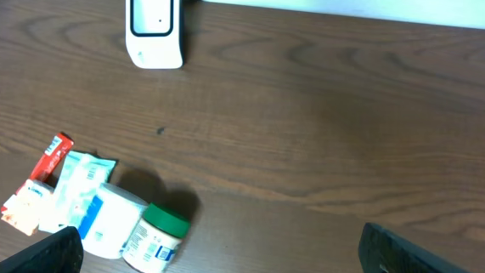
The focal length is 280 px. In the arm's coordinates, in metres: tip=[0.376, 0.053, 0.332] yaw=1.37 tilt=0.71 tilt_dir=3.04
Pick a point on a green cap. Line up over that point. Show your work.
Green cap: at (164, 218)
Where the gripper would land: (236, 233)
Gap right in the image ≈ -0.095 m
Gap up in the image ≈ 0.019 m
Image right, in the arm's axes = (cos(yaw), sin(yaw)) = (cos(1.37), sin(1.37)) = (0.199, 0.980)
Image up, in the arm's axes = (-sin(yaw), cos(yaw)) = (-0.980, 0.199)
Move = gap right × image right + gap up × image up = -0.095 × (0.199, 0.980) + 0.019 × (-0.980, 0.199) = (-0.038, -0.089) m
Goal = tip + move = (0.376, 0.053) + (-0.038, -0.089) = (0.338, -0.036) m
Length of the move = √((-0.038)² + (-0.089)²) = 0.097 m
Already lined up (within 0.02 m)? 0.097 ≥ 0.02, so no
